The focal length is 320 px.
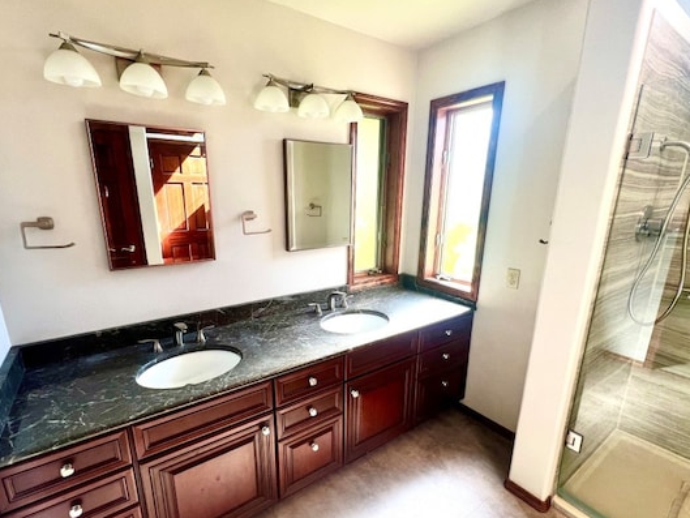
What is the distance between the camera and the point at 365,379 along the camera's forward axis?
1704mm

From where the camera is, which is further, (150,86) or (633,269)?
(633,269)

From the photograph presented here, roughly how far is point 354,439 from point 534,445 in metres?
0.89

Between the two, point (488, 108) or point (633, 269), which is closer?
point (633, 269)

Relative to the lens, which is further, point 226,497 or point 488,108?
point 488,108

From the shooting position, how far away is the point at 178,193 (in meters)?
1.51

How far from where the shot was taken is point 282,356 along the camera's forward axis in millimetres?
1456

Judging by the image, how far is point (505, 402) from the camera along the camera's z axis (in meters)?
2.07

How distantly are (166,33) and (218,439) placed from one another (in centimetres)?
175

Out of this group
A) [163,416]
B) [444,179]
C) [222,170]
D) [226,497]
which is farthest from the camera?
[444,179]

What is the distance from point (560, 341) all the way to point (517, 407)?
2.65ft

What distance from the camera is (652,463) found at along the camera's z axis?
192 cm

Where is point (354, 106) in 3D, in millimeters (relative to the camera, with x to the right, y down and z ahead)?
(41, -852, 1899)

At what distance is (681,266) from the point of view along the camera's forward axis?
193 cm

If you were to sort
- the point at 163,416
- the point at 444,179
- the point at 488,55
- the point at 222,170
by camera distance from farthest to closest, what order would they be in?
the point at 444,179, the point at 488,55, the point at 222,170, the point at 163,416

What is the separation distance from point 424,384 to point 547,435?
0.68m

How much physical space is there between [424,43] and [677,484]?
2930 millimetres

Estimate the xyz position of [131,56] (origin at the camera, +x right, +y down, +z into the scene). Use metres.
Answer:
(-0.87, -0.81, 1.31)

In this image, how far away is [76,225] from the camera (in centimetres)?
131

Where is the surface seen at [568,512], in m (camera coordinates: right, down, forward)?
(1.08, 1.25, 1.58)

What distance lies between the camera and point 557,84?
5.69 feet

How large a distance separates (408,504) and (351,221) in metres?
1.63

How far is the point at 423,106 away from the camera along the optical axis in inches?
91.3
